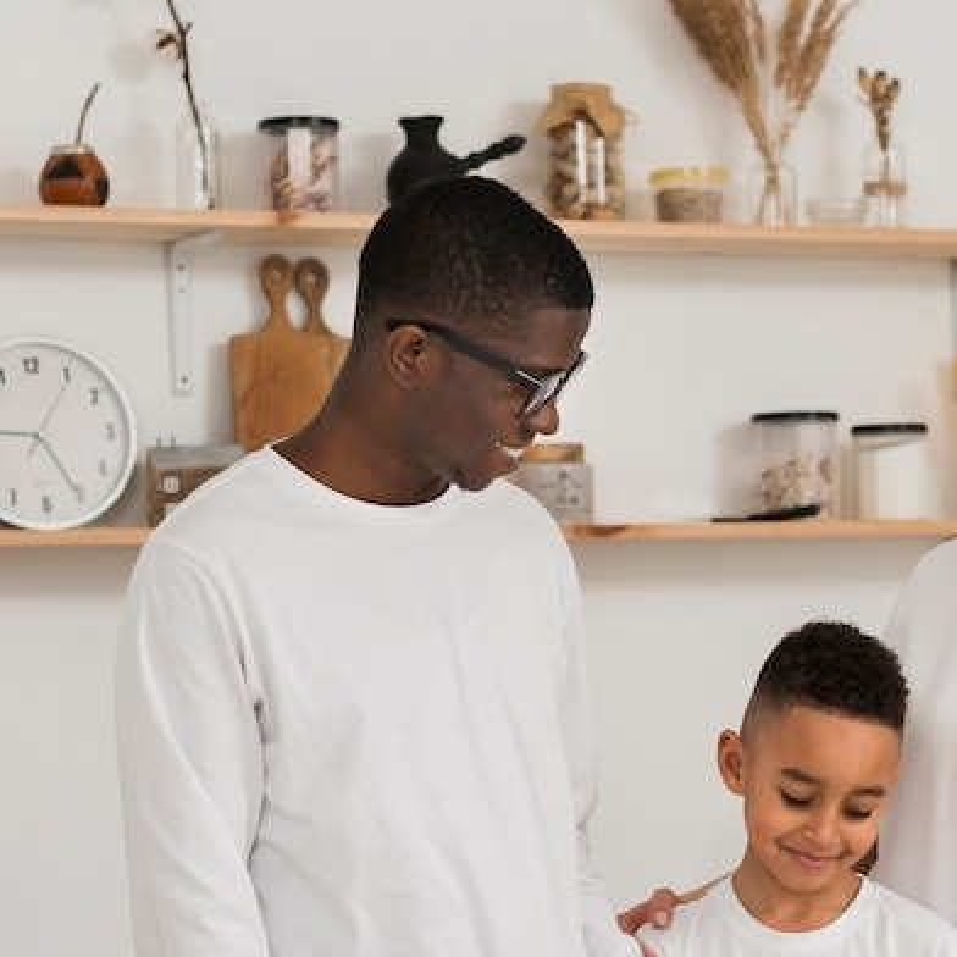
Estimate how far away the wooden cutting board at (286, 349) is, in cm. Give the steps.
Edge pixels: (321, 261), (247, 452)
Physical size ≈ 25.2 cm
Apparent size = √((321 − 247)² + (452 − 261)²) = 205 px
Focal length ≈ 3760 px
Distance from the camera = focal length × physical size ÷ apparent size = 3760 × 25.2 ÷ 205 = 462.2 cm
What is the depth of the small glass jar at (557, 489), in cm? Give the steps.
Edge pixels: (563, 441), (563, 526)
Physical size ≈ 10.6 cm
Apparent size = 526 − 441 = 85 px
Distance from the camera = focal length × physical size ÷ apparent size = 3760 × 10.6 ÷ 85 = 468.9 cm
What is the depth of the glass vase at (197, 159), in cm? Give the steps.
Edge pixels: (187, 109), (190, 209)
Physical size ≈ 12.1 cm
Apparent size = √((190 − 187)² + (209 − 109)²) = 100 px
Distance from the camera = focal length × physical size ÷ apparent size = 3760 × 12.1 ÷ 100 = 455.0 cm
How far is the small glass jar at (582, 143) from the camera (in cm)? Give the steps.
Edge pixels: (582, 82), (582, 220)
Physical size ≈ 17.2 cm
Apparent size = 220 − 82 = 138 px
Distance from the camera = focal length × physical size ÷ apparent size = 3760 × 17.2 ÷ 138 = 468.6 cm
